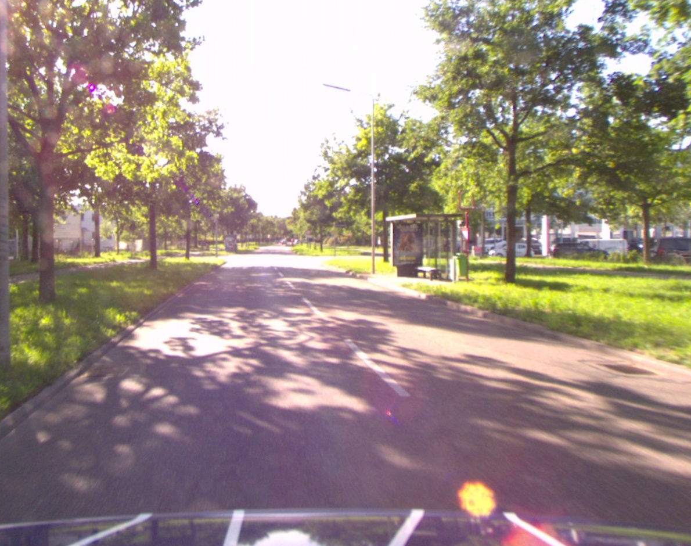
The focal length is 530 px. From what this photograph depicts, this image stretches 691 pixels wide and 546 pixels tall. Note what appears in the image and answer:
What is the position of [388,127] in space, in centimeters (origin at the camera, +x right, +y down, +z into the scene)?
(214, -832, 3091)

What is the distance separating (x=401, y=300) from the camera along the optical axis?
1550cm

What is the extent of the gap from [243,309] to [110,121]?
5.62 meters

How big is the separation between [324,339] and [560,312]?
17.3 ft

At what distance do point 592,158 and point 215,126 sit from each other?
51.7 feet

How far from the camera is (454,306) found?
13642 mm

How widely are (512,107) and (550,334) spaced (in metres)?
10.8

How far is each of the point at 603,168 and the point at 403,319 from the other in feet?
25.4

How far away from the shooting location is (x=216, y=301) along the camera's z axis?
46.9 feet

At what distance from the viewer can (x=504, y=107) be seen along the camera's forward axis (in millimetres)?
17399

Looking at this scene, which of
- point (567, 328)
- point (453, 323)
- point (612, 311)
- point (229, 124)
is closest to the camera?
point (567, 328)

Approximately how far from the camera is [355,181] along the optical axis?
31494mm

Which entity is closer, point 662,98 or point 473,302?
point 473,302

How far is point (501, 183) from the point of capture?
20127mm

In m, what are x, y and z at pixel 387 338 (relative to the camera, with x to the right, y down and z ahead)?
(0.59, 1.08, 9.30)

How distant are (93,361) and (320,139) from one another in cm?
2617

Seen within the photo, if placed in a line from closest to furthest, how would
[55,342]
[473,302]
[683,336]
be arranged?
[55,342] < [683,336] < [473,302]

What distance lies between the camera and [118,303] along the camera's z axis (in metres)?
12.2

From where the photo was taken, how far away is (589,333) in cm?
965

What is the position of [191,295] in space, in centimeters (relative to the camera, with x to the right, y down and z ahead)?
(-488, 72, 1584)

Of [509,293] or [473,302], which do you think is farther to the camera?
[509,293]

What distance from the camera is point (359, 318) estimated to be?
37.7 ft
